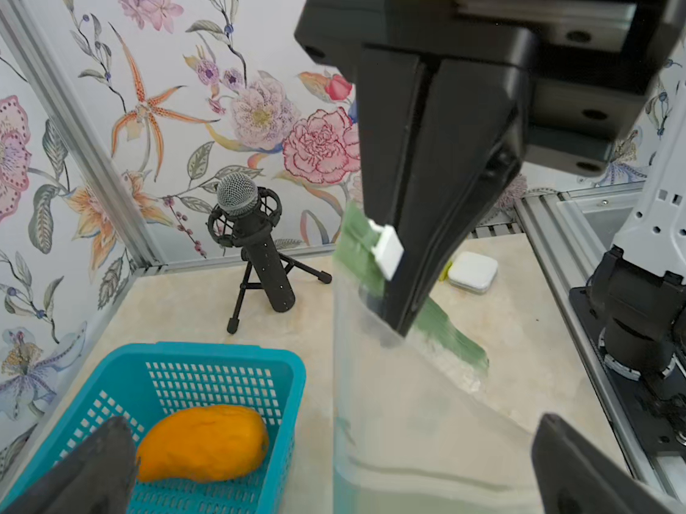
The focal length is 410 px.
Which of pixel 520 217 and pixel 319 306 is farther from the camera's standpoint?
pixel 520 217

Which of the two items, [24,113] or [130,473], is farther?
[24,113]

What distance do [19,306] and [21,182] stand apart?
172 mm

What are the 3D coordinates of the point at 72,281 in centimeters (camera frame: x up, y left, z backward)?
(-3.5, 45.1, -68.6)

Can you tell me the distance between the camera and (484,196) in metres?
0.111

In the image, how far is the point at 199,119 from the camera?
26.31 inches

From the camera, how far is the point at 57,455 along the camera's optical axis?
43.8 cm

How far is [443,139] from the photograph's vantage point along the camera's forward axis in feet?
0.328

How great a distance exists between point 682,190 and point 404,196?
0.355m

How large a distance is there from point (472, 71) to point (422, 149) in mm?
21

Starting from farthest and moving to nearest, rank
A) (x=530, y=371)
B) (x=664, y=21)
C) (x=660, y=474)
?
(x=530, y=371)
(x=660, y=474)
(x=664, y=21)

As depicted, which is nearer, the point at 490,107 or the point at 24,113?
the point at 490,107

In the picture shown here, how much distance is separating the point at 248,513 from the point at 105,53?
2.067ft

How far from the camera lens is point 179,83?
0.632 meters

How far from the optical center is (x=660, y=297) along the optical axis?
37.6 centimetres

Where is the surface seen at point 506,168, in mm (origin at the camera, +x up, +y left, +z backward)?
(23, -45, -112)

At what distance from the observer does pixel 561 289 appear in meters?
0.573

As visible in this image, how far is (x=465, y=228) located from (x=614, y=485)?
5.7 centimetres

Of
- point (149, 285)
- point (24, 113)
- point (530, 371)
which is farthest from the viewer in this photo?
point (149, 285)

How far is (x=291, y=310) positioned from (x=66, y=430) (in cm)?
30.4

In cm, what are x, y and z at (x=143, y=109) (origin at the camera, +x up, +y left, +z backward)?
(23.5, 33.7, -66.5)

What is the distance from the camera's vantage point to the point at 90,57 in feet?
2.018

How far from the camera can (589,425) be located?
0.449m
